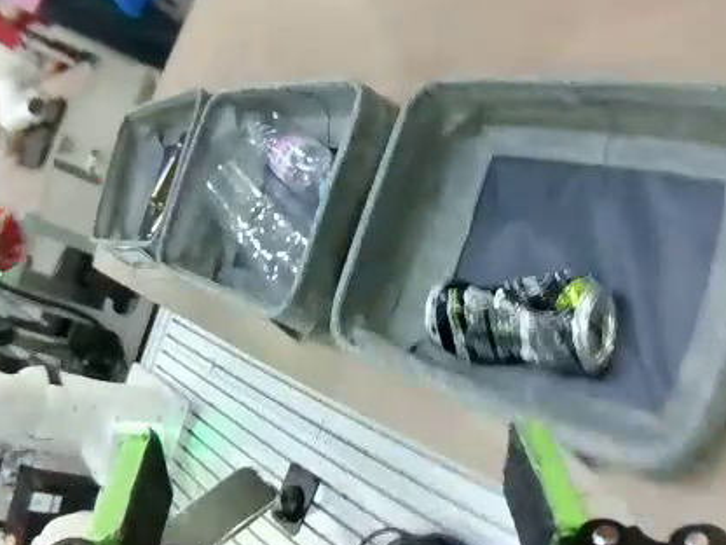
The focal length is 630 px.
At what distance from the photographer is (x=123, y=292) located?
2.439 m

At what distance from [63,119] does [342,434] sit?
5.988ft

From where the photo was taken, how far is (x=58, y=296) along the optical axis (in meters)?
2.364

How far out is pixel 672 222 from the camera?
395mm

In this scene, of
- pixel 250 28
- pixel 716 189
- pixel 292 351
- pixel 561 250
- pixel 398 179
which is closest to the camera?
pixel 716 189

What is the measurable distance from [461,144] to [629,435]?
0.908ft

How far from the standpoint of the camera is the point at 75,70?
2.175m

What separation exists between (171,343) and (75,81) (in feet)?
5.012

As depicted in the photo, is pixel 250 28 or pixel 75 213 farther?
pixel 75 213

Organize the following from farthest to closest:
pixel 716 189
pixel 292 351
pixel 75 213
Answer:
pixel 75 213 → pixel 292 351 → pixel 716 189

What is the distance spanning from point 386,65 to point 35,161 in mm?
1950

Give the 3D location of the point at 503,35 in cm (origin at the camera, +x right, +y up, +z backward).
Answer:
(13.5, 22.3, -56.3)

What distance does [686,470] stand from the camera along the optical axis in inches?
13.78

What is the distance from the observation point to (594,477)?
15.42 inches

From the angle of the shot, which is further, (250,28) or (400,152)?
(250,28)

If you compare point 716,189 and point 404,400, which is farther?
point 404,400

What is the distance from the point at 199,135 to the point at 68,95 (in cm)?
170.0

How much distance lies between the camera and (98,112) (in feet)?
11.256

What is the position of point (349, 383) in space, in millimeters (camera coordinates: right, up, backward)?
(-11, -101, -572)

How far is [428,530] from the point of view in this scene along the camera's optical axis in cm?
62.6

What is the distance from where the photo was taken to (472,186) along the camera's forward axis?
51.9 centimetres

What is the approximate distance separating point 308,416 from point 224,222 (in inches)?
10.62

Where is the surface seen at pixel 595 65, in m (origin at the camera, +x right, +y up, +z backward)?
(0.195, 0.170, -0.484)
